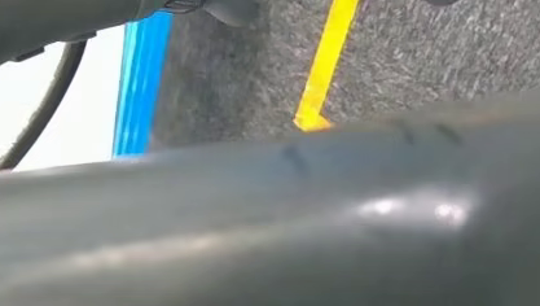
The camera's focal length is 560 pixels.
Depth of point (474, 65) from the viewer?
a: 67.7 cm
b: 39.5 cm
a
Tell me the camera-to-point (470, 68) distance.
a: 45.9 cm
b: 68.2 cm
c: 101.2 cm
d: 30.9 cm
b
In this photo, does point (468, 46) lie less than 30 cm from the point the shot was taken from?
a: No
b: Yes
a
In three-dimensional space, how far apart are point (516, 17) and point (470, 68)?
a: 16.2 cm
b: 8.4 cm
b
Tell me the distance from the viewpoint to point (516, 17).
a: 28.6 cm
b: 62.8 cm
b
